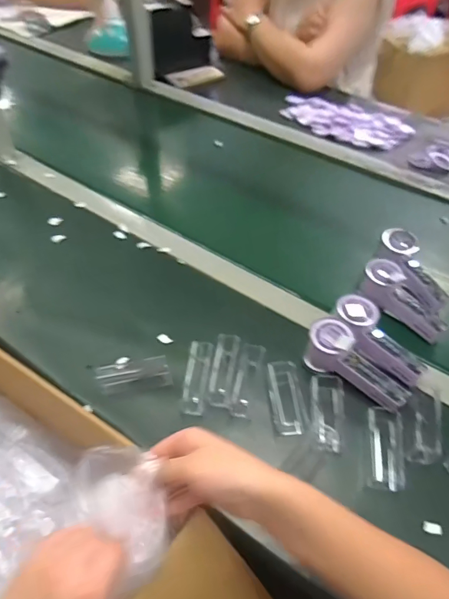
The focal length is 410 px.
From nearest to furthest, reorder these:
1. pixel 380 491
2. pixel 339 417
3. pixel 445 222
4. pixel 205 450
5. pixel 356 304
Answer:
pixel 205 450, pixel 380 491, pixel 339 417, pixel 356 304, pixel 445 222

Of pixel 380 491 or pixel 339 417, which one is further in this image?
pixel 339 417

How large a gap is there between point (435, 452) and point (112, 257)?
1.891ft

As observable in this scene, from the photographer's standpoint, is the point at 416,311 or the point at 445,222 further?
the point at 445,222

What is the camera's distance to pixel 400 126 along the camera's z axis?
1091 millimetres

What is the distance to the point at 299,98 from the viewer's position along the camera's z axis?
3.960ft

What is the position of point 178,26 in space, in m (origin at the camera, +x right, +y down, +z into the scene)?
(-0.121, -0.653, 1.234)

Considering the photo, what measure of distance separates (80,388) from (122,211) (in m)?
0.394

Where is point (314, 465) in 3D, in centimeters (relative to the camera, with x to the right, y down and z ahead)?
(11.1, 20.6, 47.2)

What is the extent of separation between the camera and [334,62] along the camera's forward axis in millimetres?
1254

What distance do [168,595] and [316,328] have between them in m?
0.368

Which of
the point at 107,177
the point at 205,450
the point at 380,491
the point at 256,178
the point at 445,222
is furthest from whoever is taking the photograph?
the point at 107,177

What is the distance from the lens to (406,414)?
1.632 ft

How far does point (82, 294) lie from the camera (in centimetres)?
67.5

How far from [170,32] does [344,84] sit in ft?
1.757

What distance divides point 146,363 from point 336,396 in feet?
0.884

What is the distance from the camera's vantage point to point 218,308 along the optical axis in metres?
0.646

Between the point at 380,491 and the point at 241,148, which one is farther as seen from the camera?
the point at 241,148

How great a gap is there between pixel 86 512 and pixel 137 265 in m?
0.466

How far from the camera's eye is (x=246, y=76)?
134.4cm

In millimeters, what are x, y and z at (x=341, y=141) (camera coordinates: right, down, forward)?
(253, -321, 1017)

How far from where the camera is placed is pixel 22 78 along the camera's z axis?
136.5 cm

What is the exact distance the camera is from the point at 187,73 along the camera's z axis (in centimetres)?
125.1
